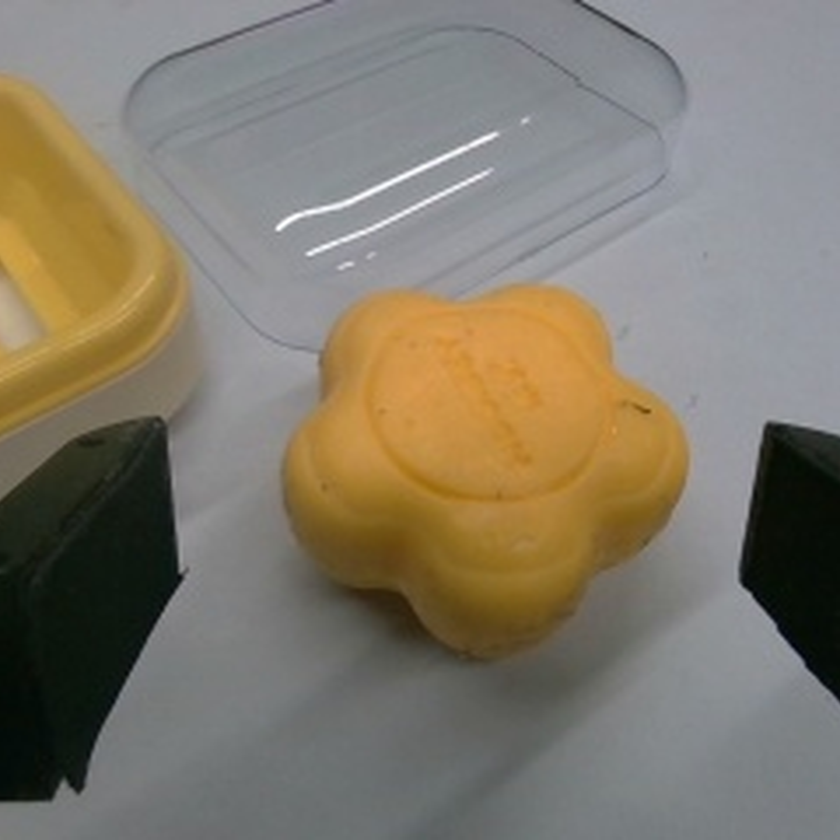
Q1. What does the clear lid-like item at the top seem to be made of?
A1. Transparent plastic

Q2. the flower-shaped orange soap at x=488, y=460 how wide
Give it in centimeters.
A2. 6

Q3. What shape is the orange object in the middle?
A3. It is shaped like a flower with five rounded petals.

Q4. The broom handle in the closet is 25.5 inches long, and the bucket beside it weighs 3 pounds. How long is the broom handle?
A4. 25.5 inches

Q5. How far back from the lens is the flower-shaped orange soap at x=488, y=460? Give it in centimeters.
A5. 11

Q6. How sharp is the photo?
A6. Slightly soft and grainy

